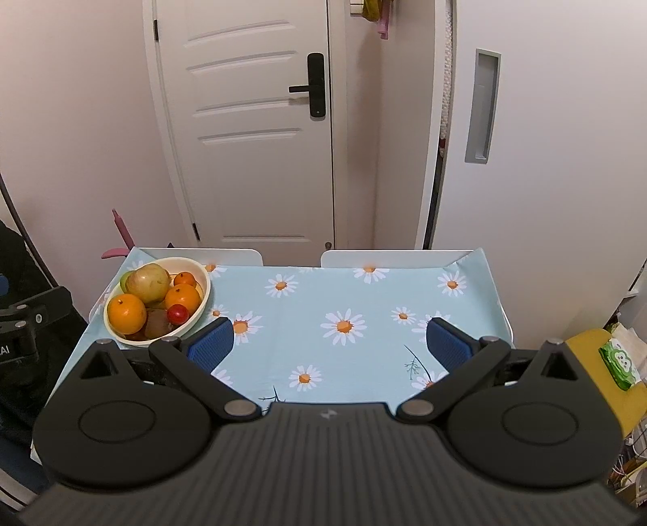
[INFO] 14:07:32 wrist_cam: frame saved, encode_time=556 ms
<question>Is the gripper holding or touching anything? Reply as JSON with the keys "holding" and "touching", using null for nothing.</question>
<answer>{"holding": null, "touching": null}</answer>
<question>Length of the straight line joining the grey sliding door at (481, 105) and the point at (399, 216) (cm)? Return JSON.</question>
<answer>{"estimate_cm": 39.2}</answer>
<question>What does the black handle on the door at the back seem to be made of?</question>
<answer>Black-finished metal</answer>
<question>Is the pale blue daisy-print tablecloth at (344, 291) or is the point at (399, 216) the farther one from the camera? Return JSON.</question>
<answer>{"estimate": "point at (399, 216)"}</answer>
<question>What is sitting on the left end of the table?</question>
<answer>A bowl of fruit</answer>
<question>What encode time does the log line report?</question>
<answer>The log line reports an encode time of 556 ms.</answer>
